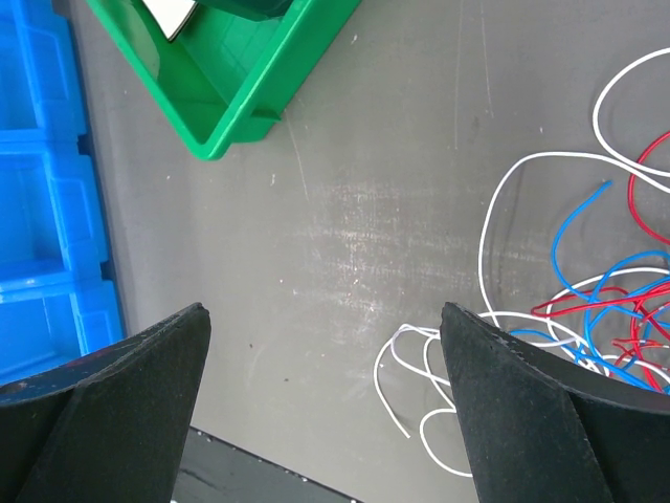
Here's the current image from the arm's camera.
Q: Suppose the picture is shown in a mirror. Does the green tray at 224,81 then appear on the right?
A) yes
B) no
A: A) yes
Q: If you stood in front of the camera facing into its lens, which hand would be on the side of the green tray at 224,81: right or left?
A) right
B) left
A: A) right
